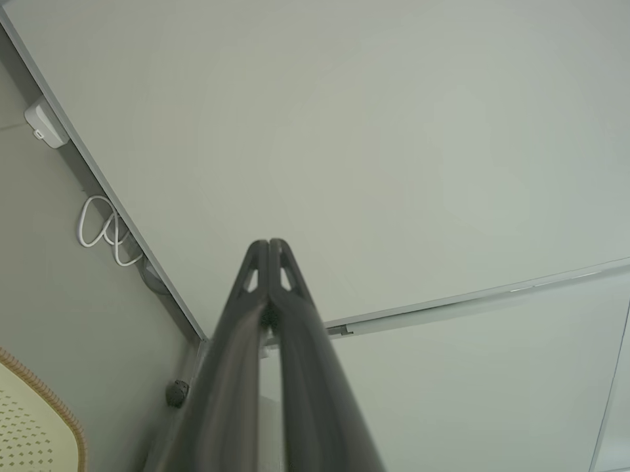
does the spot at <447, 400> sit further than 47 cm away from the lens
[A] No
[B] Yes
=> [B]
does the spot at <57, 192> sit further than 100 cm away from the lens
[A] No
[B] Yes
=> [A]
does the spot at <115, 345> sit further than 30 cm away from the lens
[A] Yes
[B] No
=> [A]
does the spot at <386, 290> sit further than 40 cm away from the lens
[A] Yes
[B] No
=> [A]
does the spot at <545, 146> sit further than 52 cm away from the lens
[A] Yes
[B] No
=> [A]
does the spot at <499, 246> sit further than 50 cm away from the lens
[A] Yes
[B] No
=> [A]
